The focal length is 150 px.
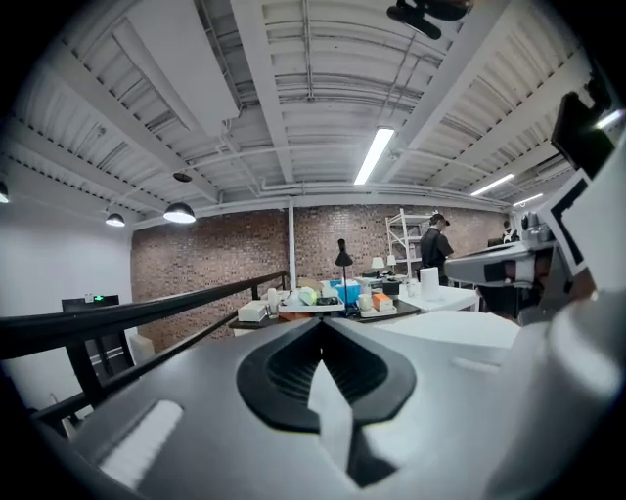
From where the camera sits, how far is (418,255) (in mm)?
2585

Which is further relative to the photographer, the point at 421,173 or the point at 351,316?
the point at 421,173

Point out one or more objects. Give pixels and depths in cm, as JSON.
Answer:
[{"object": "person", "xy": [432, 244], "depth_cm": 151.2}]

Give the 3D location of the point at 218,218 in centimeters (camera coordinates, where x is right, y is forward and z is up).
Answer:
(-235.8, 313.8, 67.4)

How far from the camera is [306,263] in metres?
3.032

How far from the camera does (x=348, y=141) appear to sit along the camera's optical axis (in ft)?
6.766

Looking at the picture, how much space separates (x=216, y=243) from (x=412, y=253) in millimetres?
4182

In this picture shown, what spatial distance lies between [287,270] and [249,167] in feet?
7.196

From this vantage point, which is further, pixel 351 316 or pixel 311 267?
pixel 311 267

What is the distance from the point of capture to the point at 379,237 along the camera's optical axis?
3129 millimetres

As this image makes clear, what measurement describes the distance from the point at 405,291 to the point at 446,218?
3524 millimetres

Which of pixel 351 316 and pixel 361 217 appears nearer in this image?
pixel 351 316

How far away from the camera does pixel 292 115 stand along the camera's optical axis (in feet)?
5.107

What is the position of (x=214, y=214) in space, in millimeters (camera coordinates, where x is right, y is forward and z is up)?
(-2472, 3124, 774)

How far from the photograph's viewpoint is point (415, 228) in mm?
3092

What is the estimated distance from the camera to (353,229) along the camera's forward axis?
315.1 cm

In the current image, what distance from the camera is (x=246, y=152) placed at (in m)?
1.655

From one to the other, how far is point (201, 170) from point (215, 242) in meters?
1.609
